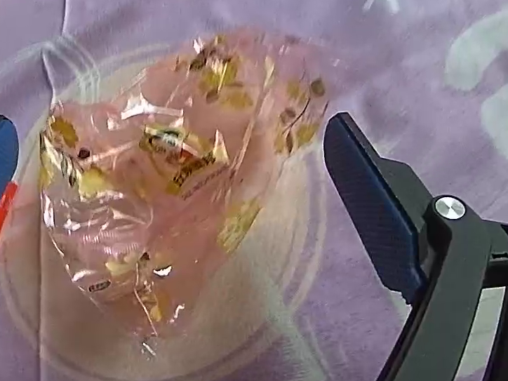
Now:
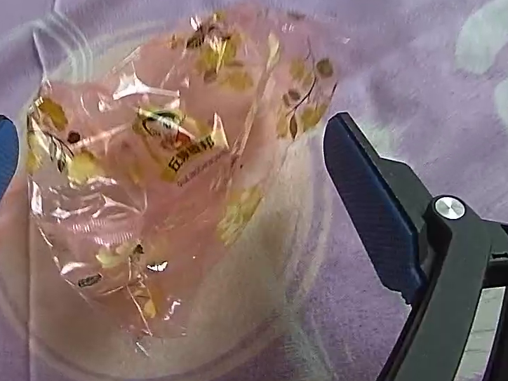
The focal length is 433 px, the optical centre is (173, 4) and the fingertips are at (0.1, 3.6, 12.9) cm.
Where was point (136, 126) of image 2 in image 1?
[142, 143]
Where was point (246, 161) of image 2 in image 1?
[245, 175]
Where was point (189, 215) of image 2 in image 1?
[192, 225]
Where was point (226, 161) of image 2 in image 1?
[226, 175]
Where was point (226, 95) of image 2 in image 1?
[227, 114]
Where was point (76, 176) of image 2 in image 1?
[86, 190]
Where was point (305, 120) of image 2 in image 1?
[300, 136]
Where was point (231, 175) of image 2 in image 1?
[230, 187]
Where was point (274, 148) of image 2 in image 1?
[272, 162]
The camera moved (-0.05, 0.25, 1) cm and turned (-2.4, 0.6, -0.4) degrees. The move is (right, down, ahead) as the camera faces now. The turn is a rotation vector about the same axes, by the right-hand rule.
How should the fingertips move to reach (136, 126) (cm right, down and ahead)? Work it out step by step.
Same point in image 1: (142, 143)
Lens distortion: small
Without the rotation = (142, 143) rotated by (2.4, -0.6, 0.4) degrees = (137, 123)
Parallax in y = 123 - 126 = -3 px, too small to triangulate
Depth by eye ≈ 13.5 cm
Right of the camera = (x - centre x) * depth / focal length = (136 - 173) * 13.5 / 433 = -1.2 cm
Down from the camera = (y - centre y) * depth / focal length = (126 - 4) * 13.5 / 433 = 3.8 cm
Offset = (right, down, depth) - fingertips = (-1.2, 3.8, 13.5) - (0.1, 3.6, 12.9) = (-1.3, 0.2, 0.6) cm
Would the fingertips close on that exact spot? yes
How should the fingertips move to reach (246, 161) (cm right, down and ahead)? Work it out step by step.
Same point in image 1: (245, 175)
Lens distortion: too large to triangulate
Depth by eye ≈ 12.9 cm
Right of the camera ≈ 2.3 cm
Down from the camera ≈ 5.0 cm
Offset = (right, down, depth) - fingertips = (2.3, 5.0, 12.9) - (0.1, 3.6, 12.9) = (2.2, 1.4, 0.0) cm
Would the fingertips close on that exact spot? maybe
